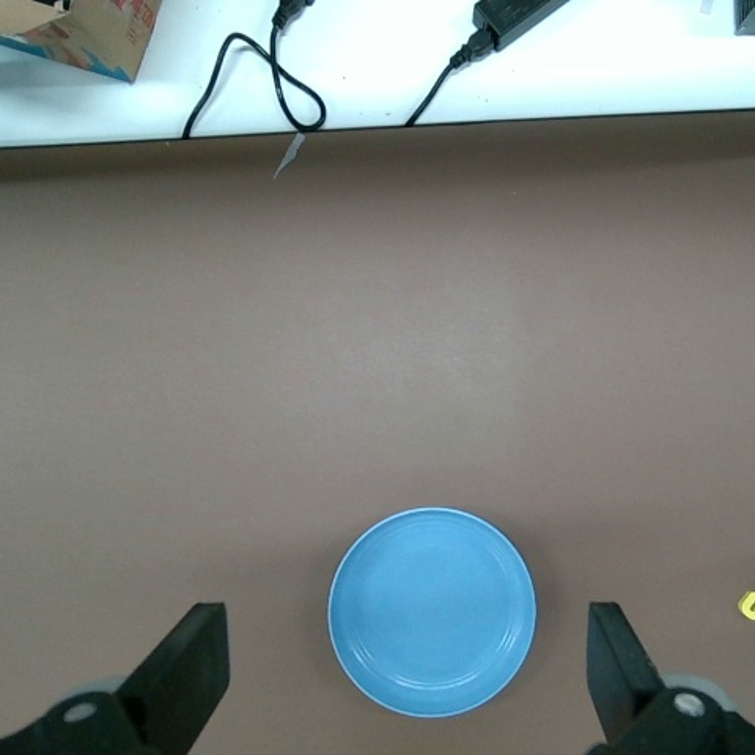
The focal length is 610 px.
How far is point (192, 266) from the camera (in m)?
0.612
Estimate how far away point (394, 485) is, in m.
0.609
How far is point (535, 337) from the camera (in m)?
0.623
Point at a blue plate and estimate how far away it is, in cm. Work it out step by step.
Position in the image: (431, 604)
Opposite edges: (432, 508), (432, 716)
Apparent span = 716 − 508 = 208 px
True span ≈ 19.7 cm
Depth = focal length × true span ÷ apparent span = 610 × 19.7 ÷ 208 = 57.8 cm
